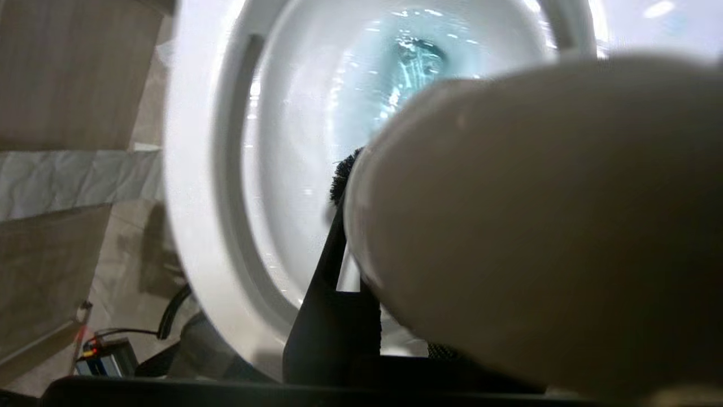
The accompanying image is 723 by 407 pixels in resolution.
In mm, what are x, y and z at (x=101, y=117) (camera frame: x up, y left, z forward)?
(162, 478, 659)

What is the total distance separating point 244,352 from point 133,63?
0.608 m

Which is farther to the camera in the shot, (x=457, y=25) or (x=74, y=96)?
(x=74, y=96)

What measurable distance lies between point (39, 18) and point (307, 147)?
1.378 feet

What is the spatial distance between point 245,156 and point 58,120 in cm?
45.7

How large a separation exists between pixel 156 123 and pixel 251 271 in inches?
21.94

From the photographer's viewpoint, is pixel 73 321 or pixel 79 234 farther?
pixel 73 321

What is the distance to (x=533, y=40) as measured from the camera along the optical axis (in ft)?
1.048

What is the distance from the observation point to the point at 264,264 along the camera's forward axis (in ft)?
1.235

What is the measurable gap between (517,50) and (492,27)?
0.118 ft

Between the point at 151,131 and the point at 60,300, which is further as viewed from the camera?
the point at 60,300

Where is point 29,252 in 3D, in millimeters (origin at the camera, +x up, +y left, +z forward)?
(-92, 660, 712)

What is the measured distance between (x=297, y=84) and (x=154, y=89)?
19.32 inches

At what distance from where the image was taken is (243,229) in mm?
346

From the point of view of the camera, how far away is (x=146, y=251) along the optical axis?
0.874m

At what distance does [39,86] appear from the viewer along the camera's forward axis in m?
0.526

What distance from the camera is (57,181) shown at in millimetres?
513

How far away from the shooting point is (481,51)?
38.2 cm

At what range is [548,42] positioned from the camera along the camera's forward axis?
31.2 cm

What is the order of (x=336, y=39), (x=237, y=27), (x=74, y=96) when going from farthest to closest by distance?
(x=74, y=96) > (x=336, y=39) > (x=237, y=27)

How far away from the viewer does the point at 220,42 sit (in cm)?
27.8

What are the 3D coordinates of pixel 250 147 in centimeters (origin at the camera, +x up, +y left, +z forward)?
(5.6, 10.8, 34.9)

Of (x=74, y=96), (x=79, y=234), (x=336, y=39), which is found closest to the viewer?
(x=336, y=39)
